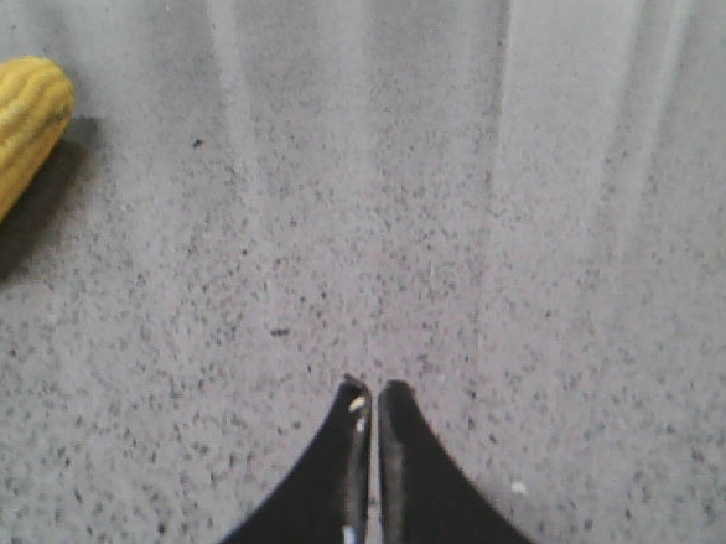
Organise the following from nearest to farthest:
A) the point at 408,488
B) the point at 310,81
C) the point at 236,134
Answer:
the point at 408,488 < the point at 236,134 < the point at 310,81

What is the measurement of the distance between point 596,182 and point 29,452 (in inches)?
9.50

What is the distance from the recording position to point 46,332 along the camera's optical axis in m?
0.204

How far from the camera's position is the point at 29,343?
0.200 m

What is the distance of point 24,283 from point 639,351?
0.214 m

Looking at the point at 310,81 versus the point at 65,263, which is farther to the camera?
the point at 310,81

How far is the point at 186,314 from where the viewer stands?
20.9 cm

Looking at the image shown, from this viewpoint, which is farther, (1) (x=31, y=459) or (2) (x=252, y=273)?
(2) (x=252, y=273)

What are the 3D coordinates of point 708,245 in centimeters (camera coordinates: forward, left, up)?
(23.3, -13.3, 1.0)

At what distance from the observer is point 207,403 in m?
0.177

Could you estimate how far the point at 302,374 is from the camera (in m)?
0.185

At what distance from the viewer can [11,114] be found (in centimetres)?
25.8

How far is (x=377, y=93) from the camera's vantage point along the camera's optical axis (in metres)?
0.374

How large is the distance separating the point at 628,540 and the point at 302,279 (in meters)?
0.131

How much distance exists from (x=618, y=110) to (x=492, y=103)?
0.071 m

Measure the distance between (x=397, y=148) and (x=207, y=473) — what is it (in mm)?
199

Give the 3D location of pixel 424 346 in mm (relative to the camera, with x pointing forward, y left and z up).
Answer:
(193, -20, -24)

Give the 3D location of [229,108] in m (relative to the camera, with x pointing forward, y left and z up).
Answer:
(0.358, 0.078, 0.096)

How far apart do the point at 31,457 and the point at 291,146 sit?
0.194 metres

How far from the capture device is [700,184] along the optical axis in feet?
0.894

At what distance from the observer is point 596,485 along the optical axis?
0.499 ft

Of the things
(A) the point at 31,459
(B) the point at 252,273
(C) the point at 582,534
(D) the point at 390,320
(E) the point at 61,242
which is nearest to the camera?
(C) the point at 582,534

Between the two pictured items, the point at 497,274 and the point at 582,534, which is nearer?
the point at 582,534
